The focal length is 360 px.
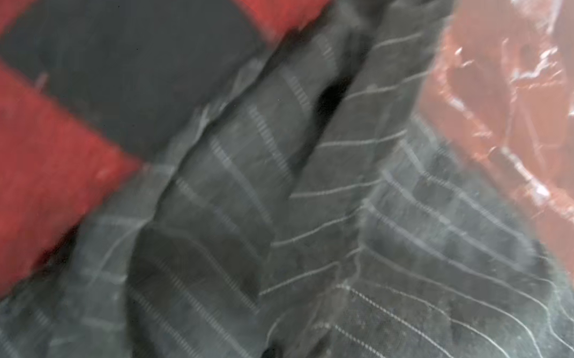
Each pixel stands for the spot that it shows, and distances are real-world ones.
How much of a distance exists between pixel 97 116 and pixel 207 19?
27mm

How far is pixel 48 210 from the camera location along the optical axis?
0.227 feet

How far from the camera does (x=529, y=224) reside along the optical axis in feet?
0.608

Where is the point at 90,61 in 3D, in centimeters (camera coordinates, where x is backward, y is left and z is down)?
(-6.3, 3.5, -2.0)

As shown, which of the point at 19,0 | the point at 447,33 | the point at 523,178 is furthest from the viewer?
the point at 523,178

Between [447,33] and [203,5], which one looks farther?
[447,33]

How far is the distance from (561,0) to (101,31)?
221 mm

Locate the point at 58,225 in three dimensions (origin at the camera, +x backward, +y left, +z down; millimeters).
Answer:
(-72, 45, 8)

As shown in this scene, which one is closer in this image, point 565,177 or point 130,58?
point 130,58

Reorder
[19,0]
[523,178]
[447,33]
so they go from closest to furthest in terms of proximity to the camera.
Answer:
[19,0] < [447,33] < [523,178]

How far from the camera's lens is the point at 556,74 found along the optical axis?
18.6cm

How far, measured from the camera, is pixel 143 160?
0.250ft

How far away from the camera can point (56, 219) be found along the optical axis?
0.071 metres

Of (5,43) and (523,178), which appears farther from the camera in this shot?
(523,178)

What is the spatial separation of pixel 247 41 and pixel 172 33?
1.6 cm

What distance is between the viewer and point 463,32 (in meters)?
0.162

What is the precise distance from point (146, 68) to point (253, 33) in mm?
23

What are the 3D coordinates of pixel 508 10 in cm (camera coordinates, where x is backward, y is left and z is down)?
(-17.1, -10.7, -7.6)

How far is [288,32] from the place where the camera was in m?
0.083

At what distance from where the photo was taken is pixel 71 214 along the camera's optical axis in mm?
72

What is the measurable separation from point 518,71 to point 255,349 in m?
0.170

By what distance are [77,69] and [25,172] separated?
0.77 inches

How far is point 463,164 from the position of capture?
0.167m
